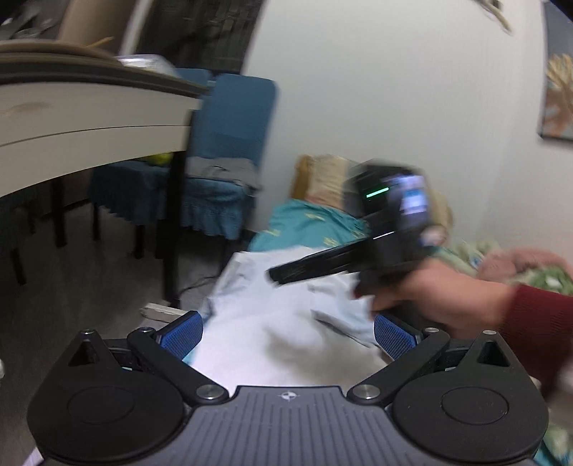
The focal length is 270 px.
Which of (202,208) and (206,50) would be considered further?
(206,50)

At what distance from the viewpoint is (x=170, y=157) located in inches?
28.54

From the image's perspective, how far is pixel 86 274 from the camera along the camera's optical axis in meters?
0.920

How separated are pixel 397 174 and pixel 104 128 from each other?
497mm

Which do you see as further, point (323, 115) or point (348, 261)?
point (323, 115)

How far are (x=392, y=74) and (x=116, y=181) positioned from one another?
4.764ft

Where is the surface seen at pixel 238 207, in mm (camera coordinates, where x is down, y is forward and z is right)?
(-176, 1075, -208)

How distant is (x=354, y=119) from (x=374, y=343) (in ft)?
3.887

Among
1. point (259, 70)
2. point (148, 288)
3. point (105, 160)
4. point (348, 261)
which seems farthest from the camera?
point (259, 70)

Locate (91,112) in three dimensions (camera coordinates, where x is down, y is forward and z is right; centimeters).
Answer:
(-23.8, 31.9, -34.3)

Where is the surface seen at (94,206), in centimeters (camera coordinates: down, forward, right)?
(-22.4, 109.0, -100.2)

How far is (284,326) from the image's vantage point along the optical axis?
41.2cm

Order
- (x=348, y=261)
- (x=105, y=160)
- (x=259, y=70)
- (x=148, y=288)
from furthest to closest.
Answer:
(x=259, y=70), (x=148, y=288), (x=105, y=160), (x=348, y=261)

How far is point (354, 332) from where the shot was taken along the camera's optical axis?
1.385 ft

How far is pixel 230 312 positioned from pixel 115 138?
0.410m

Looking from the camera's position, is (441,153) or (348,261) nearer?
(348,261)

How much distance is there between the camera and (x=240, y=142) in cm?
131.0

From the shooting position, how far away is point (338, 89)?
1.181 m

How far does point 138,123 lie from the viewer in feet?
1.522

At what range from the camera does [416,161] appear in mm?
1252

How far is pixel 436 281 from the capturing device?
7.60 inches

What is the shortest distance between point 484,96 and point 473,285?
155.7 centimetres

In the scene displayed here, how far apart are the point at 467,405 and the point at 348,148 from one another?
1392mm
